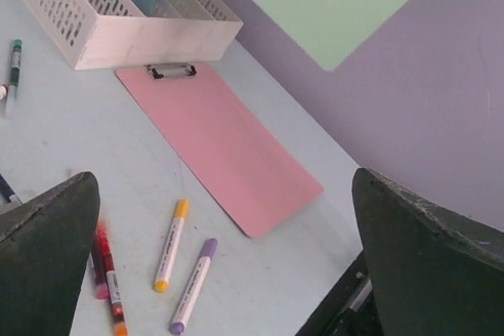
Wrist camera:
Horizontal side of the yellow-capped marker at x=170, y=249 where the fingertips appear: right
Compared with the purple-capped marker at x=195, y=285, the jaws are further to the right in the image.
